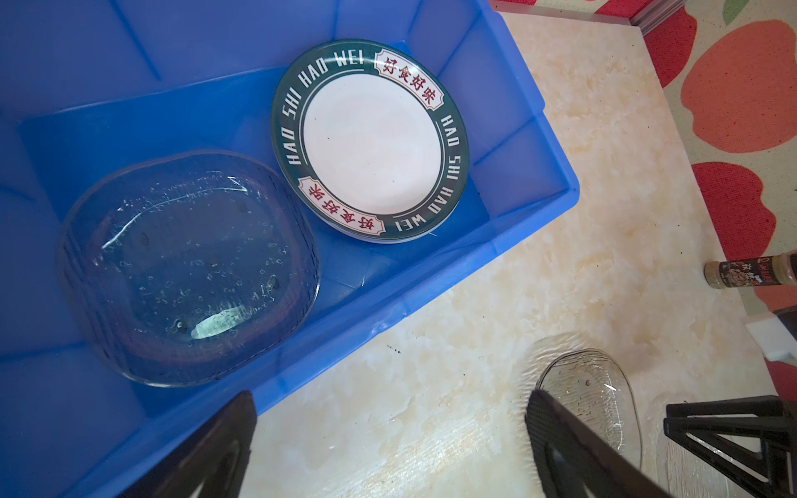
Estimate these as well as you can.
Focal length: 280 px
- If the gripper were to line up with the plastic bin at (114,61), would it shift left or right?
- Left
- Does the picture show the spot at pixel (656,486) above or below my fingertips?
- Below
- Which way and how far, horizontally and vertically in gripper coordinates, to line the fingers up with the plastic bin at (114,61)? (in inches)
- 7.4 in left, then 4.2 in up
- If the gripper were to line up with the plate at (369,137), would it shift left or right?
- Left
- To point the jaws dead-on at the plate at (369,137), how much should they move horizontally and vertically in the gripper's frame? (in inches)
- 0.7 in left, then 2.1 in up
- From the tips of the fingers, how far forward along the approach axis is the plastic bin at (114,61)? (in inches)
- Roughly 6.5 in
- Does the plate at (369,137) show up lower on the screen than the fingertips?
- No
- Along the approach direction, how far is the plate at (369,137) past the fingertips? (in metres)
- Roughly 0.210 m
